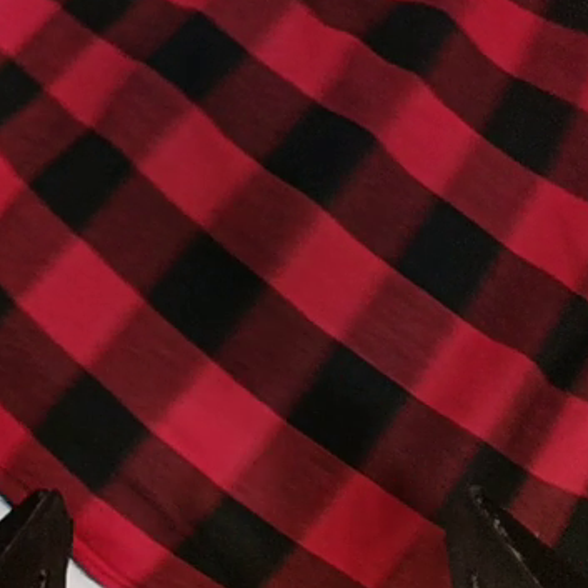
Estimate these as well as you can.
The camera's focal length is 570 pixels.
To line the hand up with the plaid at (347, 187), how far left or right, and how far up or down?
Needs 40 mm to the right and 0 mm up to point at the plaid at (347, 187).
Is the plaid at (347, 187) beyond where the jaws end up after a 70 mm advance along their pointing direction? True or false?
true
